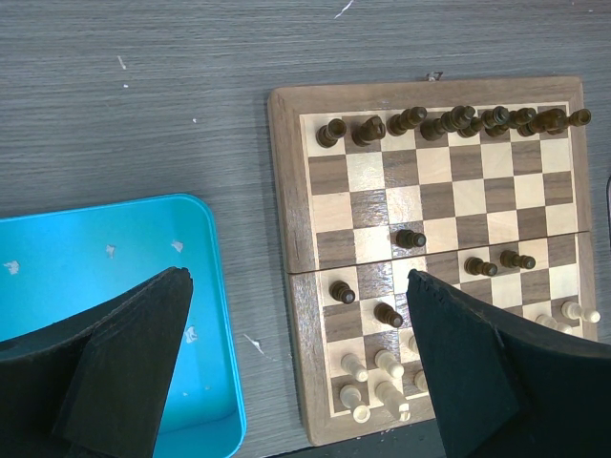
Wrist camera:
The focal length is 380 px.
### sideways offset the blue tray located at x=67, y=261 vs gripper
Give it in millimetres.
left by 174 millimeters

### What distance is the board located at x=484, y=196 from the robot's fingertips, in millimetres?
about 239 millimeters

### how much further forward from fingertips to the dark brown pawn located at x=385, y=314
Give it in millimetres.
about 57 millimeters

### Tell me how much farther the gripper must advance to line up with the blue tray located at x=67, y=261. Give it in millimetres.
about 79 millimeters

